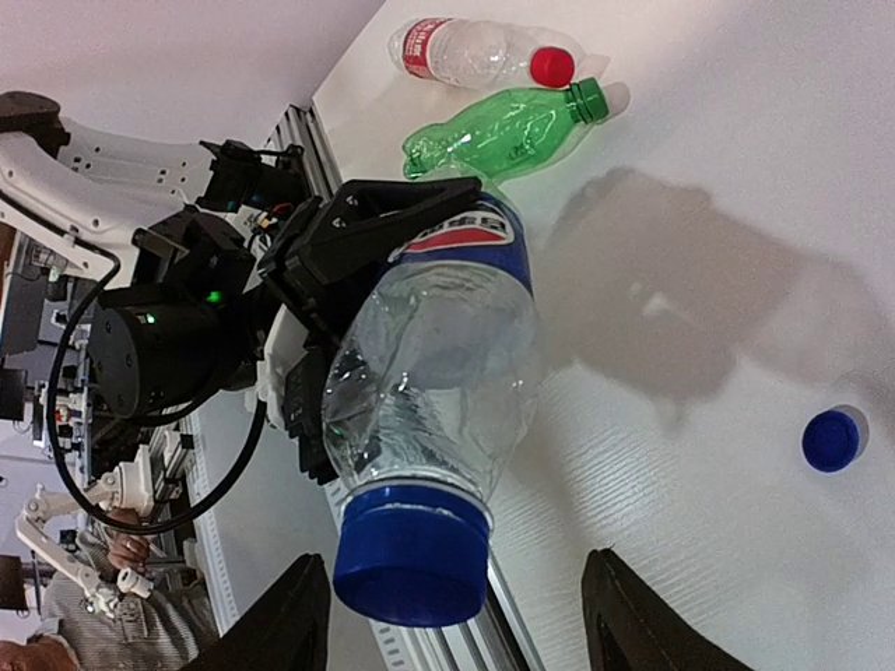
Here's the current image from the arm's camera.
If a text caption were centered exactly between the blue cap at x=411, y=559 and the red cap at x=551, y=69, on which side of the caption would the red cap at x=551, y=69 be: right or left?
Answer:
Right
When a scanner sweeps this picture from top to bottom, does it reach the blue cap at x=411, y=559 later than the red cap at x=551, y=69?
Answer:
Yes
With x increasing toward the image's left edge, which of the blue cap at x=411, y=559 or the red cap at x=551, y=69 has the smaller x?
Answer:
The red cap
